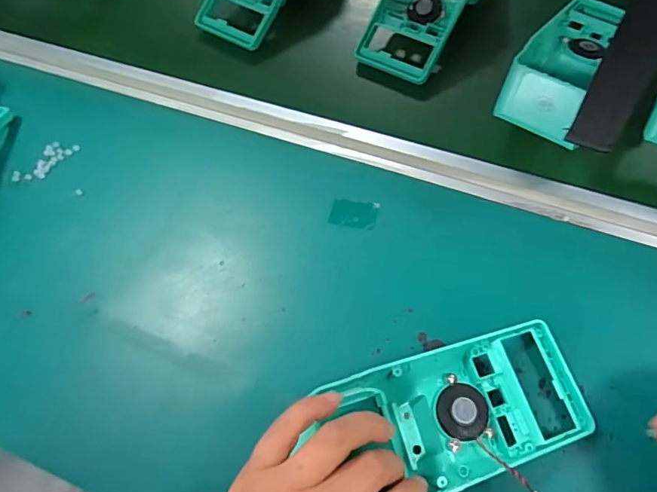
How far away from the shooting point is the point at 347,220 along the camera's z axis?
1.293 ft

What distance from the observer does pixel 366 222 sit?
0.391 metres

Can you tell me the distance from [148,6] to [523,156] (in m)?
0.539

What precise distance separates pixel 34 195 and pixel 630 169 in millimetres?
521

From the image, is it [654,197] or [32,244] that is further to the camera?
[32,244]

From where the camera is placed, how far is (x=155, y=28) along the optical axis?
2.241 feet

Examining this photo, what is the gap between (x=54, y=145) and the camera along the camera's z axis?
49.4 cm

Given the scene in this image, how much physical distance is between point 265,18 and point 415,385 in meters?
0.396

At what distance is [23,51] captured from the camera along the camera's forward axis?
0.532 metres

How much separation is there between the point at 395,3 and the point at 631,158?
27.2 cm

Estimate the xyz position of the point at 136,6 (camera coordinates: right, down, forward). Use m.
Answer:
(-0.236, -0.306, 0.653)

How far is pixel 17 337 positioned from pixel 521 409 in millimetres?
393

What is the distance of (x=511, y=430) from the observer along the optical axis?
0.284 meters

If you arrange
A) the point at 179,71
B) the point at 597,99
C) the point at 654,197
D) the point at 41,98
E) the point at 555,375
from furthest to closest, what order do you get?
the point at 179,71, the point at 41,98, the point at 654,197, the point at 555,375, the point at 597,99

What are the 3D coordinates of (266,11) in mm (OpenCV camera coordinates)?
(-57, -240, 501)

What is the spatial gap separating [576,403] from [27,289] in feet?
1.427

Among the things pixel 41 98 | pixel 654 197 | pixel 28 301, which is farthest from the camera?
pixel 41 98

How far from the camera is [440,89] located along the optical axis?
44.2 cm

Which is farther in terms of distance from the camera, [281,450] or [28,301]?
[28,301]

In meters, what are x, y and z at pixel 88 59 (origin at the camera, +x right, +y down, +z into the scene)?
(-0.231, -0.186, 0.520)

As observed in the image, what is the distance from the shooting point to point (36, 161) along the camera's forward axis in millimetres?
487

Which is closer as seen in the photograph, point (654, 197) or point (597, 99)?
point (597, 99)

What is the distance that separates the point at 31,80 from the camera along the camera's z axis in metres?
0.524
